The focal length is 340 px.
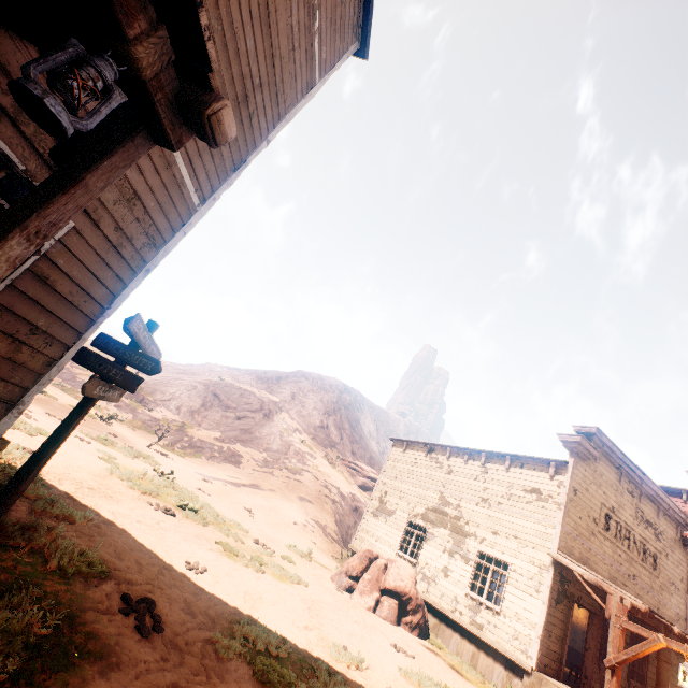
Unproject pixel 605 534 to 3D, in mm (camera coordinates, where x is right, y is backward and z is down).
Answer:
(9577, -12586, 6981)

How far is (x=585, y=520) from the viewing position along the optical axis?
12.1 metres

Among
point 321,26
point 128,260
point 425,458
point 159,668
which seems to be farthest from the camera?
point 425,458

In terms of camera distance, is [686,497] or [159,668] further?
[686,497]

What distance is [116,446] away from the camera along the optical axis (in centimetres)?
1565

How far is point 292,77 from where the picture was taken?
20.7 feet

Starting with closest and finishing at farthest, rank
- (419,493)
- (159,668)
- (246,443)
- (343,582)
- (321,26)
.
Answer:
(159,668)
(321,26)
(343,582)
(419,493)
(246,443)

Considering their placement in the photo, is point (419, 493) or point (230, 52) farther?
point (419, 493)

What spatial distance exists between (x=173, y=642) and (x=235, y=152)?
6.98 metres

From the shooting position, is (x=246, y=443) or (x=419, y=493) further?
(x=246, y=443)

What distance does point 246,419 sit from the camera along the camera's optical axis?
4203 centimetres

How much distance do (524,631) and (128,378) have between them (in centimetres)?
1304

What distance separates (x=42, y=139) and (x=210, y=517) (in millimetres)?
11790

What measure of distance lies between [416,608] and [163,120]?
1445 cm

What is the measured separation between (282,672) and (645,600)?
16.2m

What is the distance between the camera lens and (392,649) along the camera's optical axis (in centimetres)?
855

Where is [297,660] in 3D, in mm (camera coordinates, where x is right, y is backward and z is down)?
(-732, -5387, 4957)

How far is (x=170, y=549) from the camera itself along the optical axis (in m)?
7.12

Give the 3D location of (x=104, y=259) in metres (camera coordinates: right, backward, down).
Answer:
(-3.02, -4.34, -1.07)

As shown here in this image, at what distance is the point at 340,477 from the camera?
3700 cm

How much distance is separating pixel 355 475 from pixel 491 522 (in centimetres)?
3288

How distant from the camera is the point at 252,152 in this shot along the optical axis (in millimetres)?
6145

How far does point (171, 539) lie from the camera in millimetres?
7820
